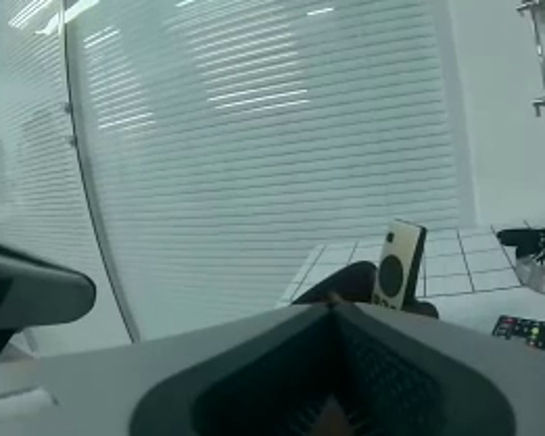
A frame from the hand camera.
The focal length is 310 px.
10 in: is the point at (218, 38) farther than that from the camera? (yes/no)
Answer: Yes.
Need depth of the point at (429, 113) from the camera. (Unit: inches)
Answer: Roughly 21.6 in.
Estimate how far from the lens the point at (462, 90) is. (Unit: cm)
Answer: Roughly 48.6 cm.
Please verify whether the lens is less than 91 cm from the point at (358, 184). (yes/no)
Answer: Yes.
